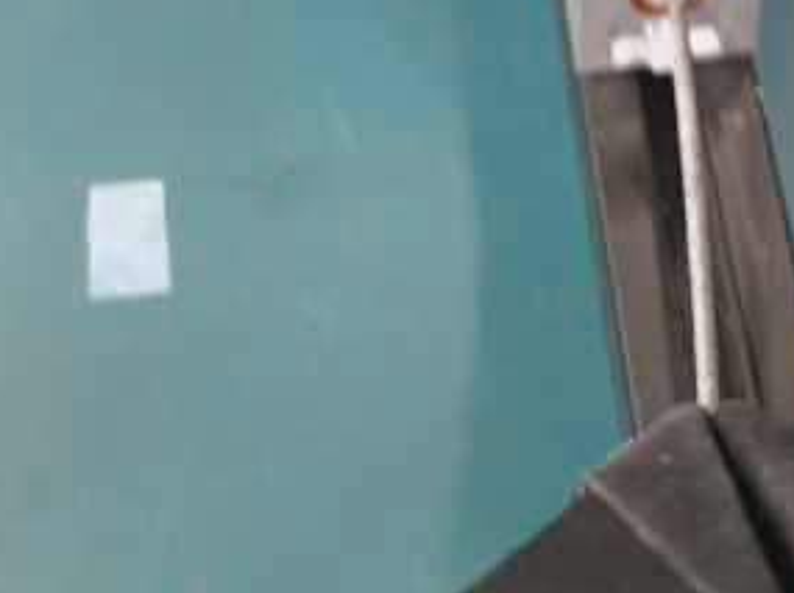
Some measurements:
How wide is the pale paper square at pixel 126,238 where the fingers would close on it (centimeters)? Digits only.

1.1

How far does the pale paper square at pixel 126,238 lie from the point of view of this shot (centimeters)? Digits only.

23.9

